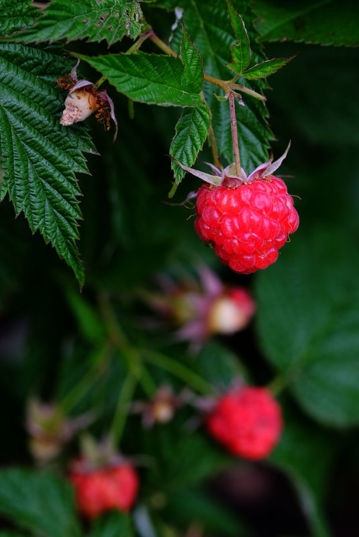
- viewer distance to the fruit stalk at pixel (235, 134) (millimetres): 145
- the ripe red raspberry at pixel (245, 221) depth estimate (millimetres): 152
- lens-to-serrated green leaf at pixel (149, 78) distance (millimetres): 145
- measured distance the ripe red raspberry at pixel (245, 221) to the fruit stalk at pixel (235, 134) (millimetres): 17
